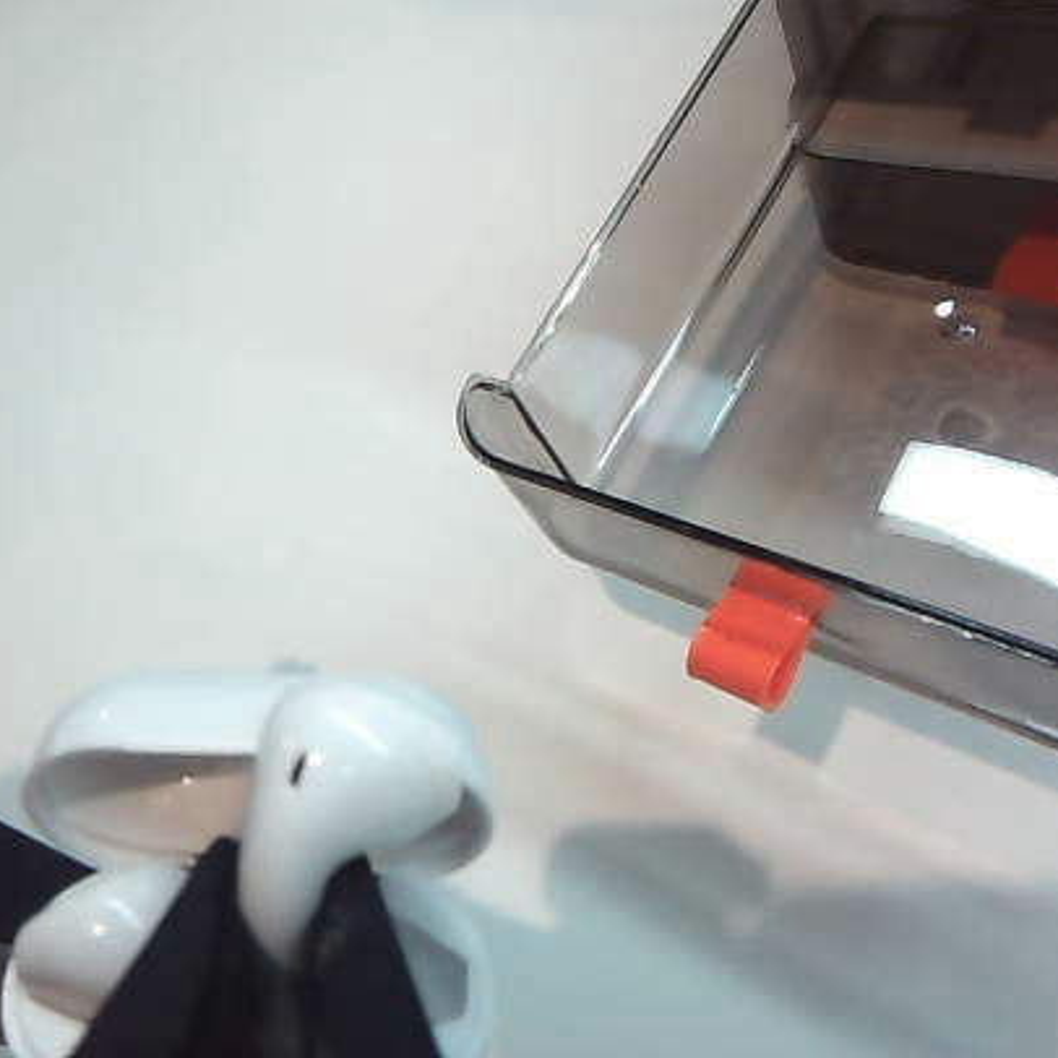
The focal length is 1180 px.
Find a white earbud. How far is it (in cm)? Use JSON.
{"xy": [368, 770], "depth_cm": 9.2}
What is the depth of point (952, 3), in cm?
27.0
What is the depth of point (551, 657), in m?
0.30
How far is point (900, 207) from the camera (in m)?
0.29
